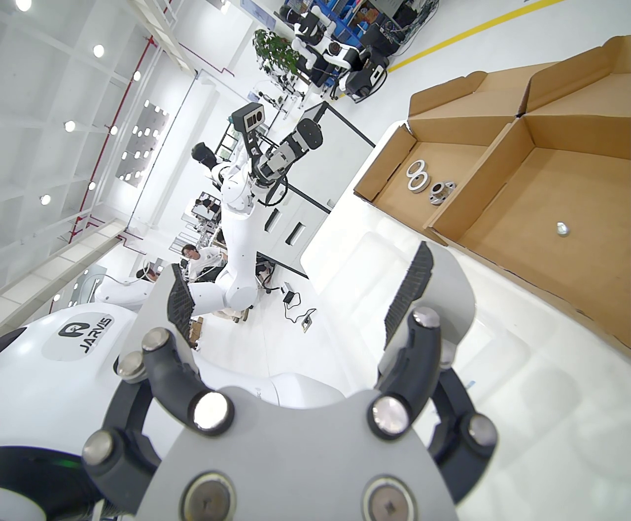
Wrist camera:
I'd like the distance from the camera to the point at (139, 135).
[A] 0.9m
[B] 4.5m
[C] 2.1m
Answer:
B
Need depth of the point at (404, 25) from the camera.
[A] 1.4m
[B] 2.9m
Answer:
B
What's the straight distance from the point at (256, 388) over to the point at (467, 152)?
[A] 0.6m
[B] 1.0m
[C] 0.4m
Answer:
A
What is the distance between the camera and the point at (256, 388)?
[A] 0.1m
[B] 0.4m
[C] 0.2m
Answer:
B
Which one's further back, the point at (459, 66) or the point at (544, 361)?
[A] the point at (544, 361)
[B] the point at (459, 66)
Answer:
B
